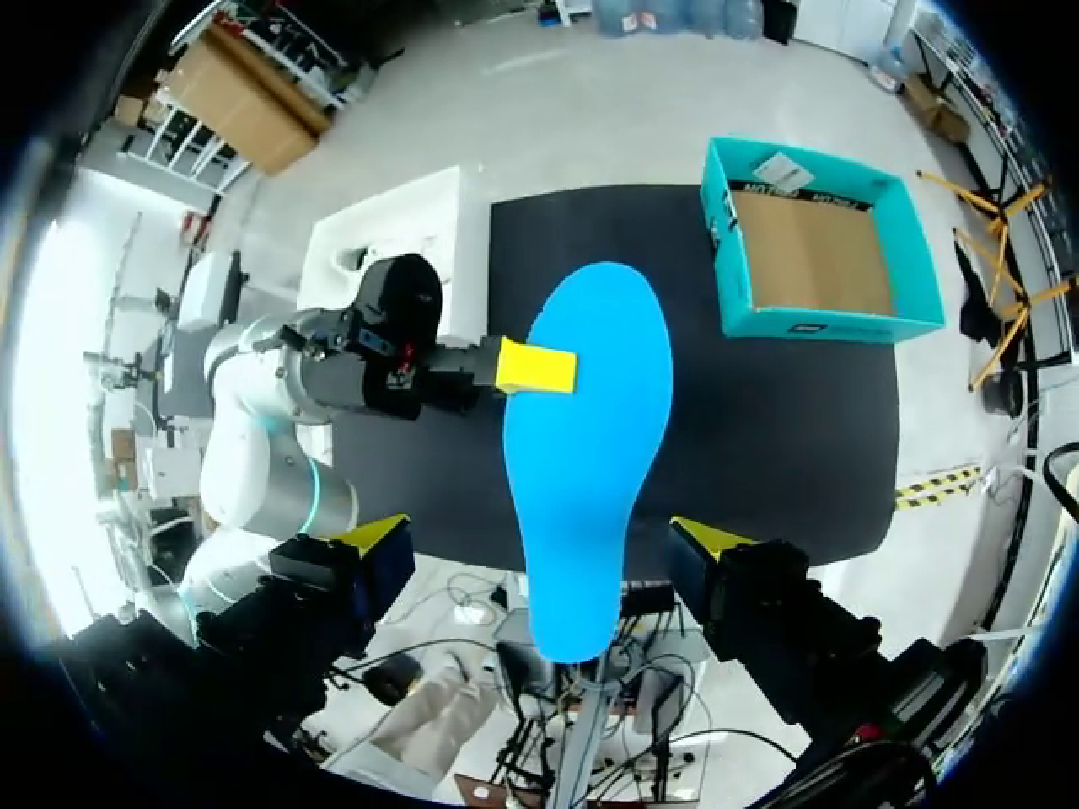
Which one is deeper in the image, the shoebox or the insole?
the shoebox
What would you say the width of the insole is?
79 mm
